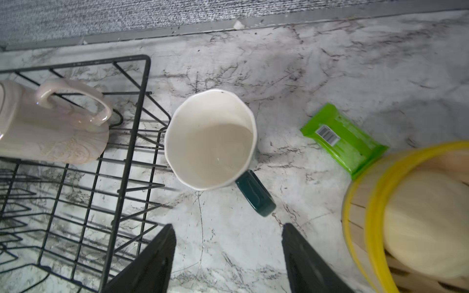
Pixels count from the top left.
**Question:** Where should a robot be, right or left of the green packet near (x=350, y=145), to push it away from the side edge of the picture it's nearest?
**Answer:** right

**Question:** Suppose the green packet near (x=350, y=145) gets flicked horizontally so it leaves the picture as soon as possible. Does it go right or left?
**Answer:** right

